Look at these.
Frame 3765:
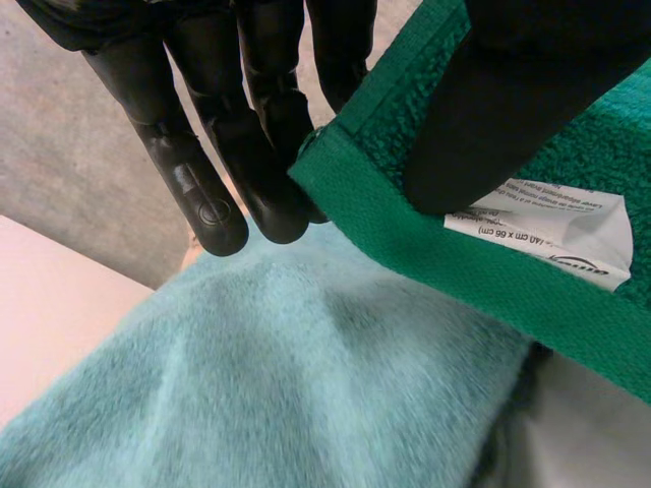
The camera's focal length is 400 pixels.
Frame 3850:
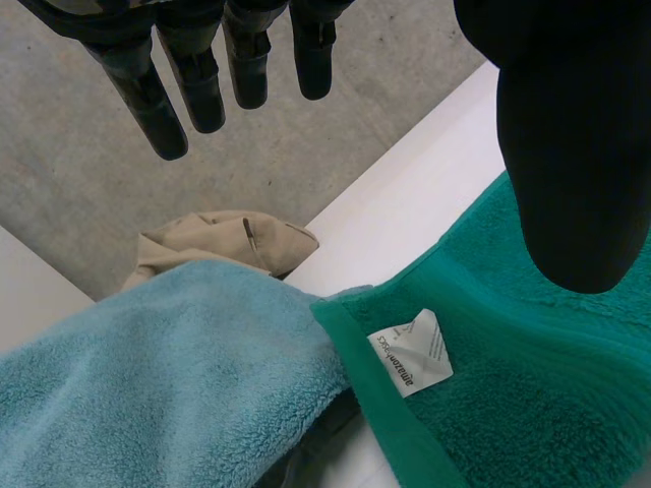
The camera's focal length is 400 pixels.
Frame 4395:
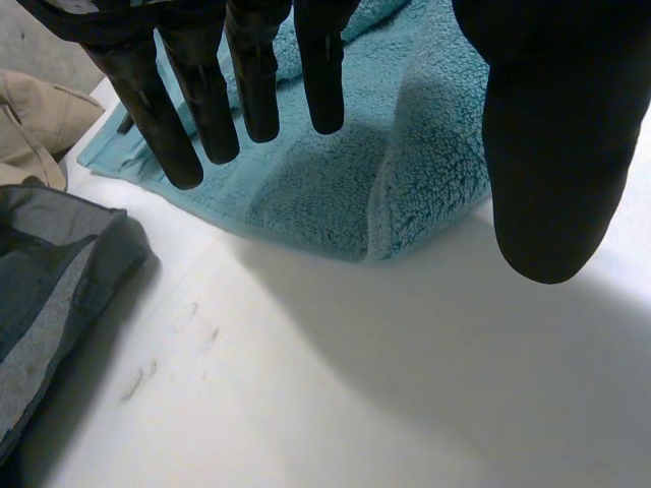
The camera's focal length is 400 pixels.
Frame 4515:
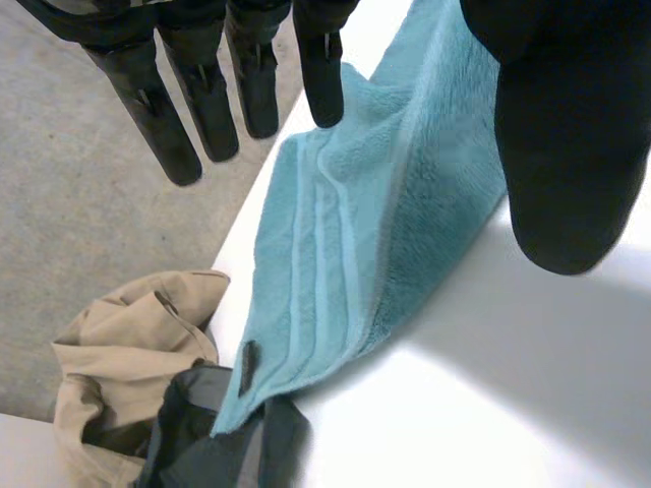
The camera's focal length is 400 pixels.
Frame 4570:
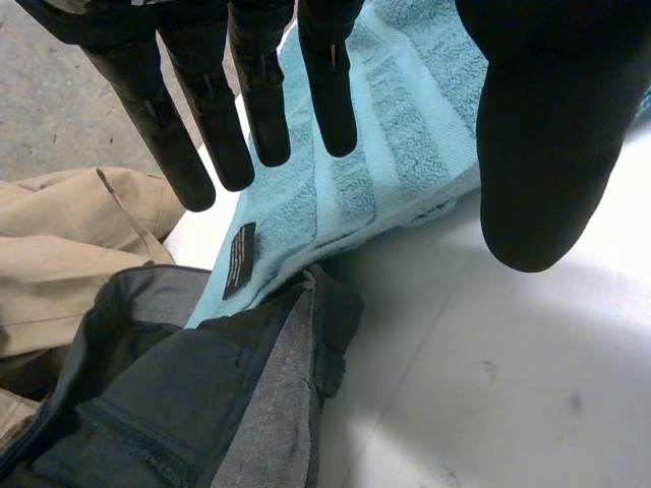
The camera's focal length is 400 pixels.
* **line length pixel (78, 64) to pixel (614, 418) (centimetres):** 64
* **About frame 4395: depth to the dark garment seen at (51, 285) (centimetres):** 20
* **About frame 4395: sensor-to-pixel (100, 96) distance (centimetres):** 56
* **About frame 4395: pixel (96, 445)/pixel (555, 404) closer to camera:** pixel (555, 404)
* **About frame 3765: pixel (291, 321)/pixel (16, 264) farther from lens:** pixel (16, 264)
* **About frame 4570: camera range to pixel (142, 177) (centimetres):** 44
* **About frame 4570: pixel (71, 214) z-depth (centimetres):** 33
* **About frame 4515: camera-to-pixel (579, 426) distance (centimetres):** 16
